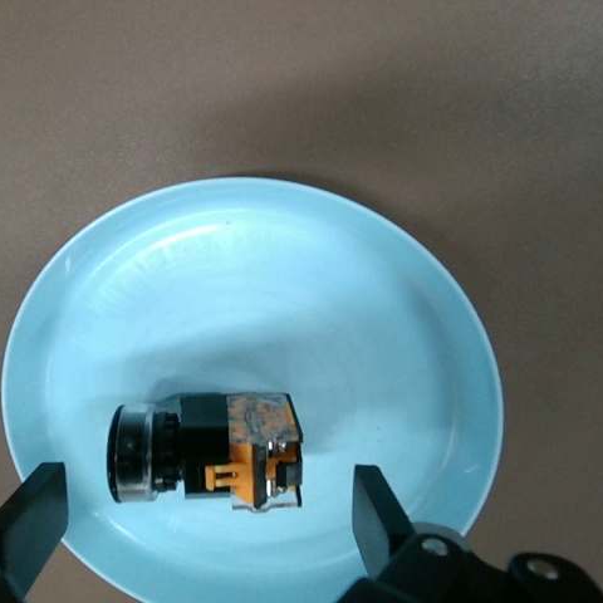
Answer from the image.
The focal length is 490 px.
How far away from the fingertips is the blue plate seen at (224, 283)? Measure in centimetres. 7.2 centimetres
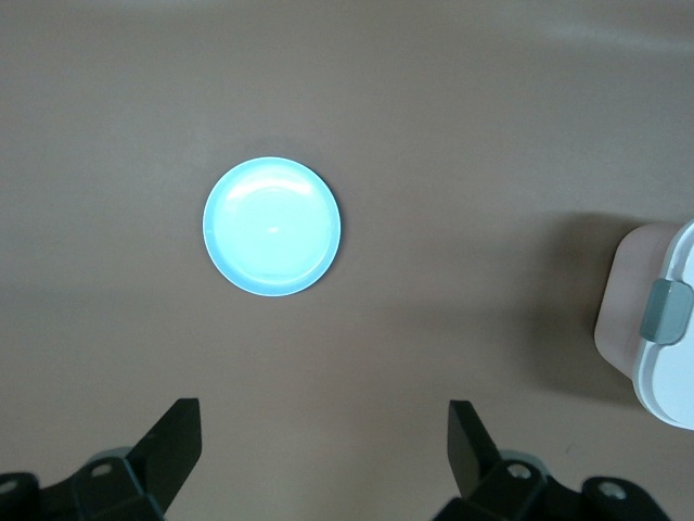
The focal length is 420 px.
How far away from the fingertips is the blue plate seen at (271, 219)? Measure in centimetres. 43.5 centimetres
